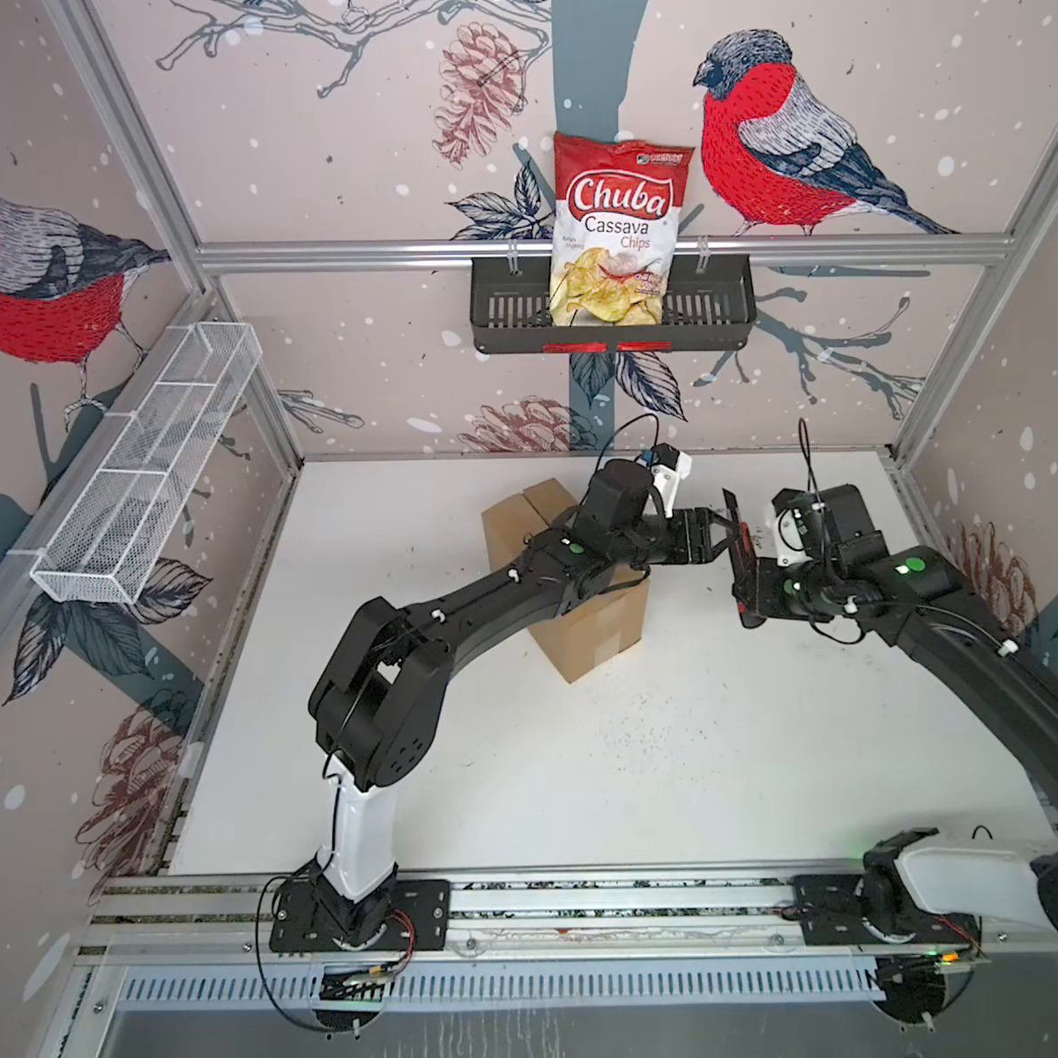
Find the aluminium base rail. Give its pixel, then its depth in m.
(633, 941), 0.733 m
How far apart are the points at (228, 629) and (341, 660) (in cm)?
65.4
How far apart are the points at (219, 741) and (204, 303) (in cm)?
64.0
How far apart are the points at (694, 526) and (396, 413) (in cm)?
69.1
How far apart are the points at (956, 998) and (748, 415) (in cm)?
88.6
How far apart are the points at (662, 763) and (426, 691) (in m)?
0.491
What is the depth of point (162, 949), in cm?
74.4
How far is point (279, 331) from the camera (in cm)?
107.8
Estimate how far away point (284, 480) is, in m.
1.271
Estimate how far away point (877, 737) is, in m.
0.899
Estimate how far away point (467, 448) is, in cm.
127.2
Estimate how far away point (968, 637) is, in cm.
50.0
